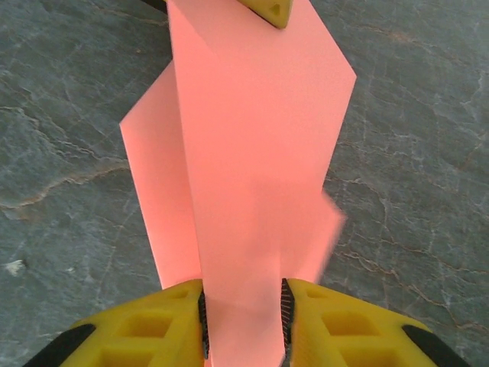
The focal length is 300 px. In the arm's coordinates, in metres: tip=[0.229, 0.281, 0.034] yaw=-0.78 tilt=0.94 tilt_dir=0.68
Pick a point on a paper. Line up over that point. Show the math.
Paper: pixel (262, 208)
Going straight down, the gripper lands at: (245, 296)
Offset right in the picture ≈ 0.007 m
Offset up in the picture ≈ 0.032 m
Picture right, in the arm's axes = (cos(yaw), sin(yaw)) = (cos(-0.78), sin(-0.78)) = (0.711, -0.703)
Picture up, in the arm's axes = (-sin(yaw), cos(yaw)) = (0.703, 0.711)
Move = offset right × picture right + offset up × picture up = 0.007 × (0.711, -0.703) + 0.032 × (0.703, 0.711) = (0.027, 0.018) m
New position = tip + move = (0.229, 0.281) + (0.027, 0.018) = (0.256, 0.299) m
Distance to move = √(0.027² + 0.018²) = 0.032 m
Lined up to begin with (within 0.02 m)? 0.032 ≥ 0.02, so no
